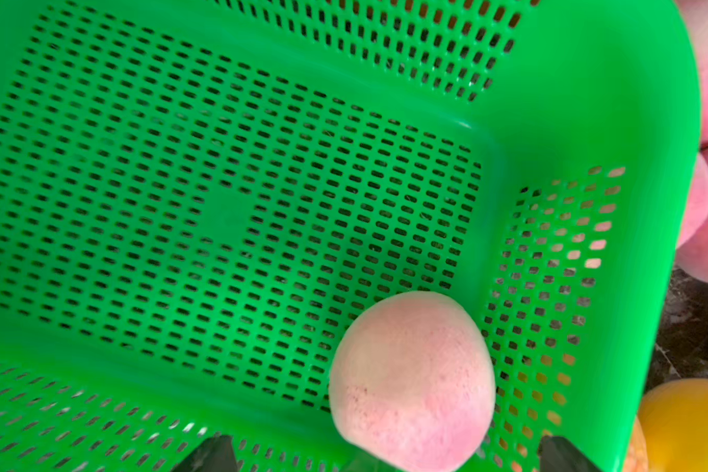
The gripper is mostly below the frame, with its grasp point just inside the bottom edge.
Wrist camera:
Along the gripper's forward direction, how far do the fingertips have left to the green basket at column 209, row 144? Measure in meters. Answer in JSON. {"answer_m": 0.147}
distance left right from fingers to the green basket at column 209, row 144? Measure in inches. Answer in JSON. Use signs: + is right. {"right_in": -4.0}
